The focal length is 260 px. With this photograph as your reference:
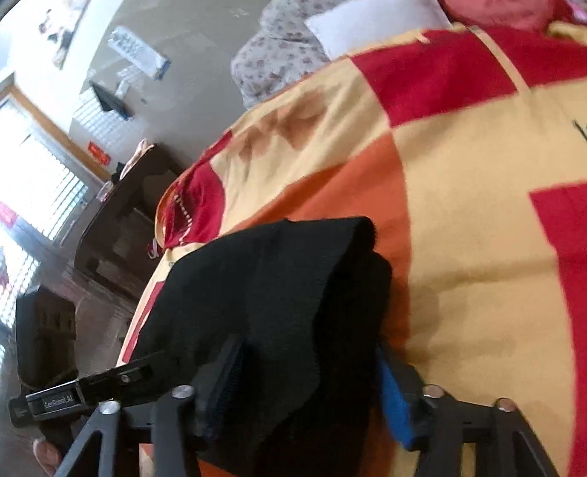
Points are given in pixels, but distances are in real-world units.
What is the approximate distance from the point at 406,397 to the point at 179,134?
186.7cm

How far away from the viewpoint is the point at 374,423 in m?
0.09

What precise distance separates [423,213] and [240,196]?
248 millimetres

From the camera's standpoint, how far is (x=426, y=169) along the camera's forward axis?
17.3 cm

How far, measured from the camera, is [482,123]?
0.495 ft

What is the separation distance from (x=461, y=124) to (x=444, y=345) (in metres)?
0.17

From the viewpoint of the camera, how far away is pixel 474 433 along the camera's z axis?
48mm

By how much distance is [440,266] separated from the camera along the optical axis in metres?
0.12

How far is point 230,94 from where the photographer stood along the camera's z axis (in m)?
1.26

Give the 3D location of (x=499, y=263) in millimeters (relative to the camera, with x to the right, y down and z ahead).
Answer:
(102, 9, 101)

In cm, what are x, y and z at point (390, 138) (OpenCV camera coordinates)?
(7.9, -8.6, 19.8)

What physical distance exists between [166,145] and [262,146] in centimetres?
170.5

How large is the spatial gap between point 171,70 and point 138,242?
5.197 ft

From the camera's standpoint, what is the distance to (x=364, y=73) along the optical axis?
0.717 ft

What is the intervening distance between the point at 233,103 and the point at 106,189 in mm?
1183

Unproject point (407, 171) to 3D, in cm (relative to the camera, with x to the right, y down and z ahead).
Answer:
(8.6, -5.4, 18.5)

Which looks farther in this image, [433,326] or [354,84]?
[354,84]

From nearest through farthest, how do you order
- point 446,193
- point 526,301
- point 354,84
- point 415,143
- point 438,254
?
point 526,301 → point 438,254 → point 446,193 → point 415,143 → point 354,84

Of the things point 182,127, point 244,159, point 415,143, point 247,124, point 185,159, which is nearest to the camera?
point 415,143

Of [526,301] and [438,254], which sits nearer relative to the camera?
[526,301]

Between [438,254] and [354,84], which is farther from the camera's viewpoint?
[354,84]

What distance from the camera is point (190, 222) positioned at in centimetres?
46.2

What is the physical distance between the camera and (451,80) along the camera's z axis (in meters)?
0.17
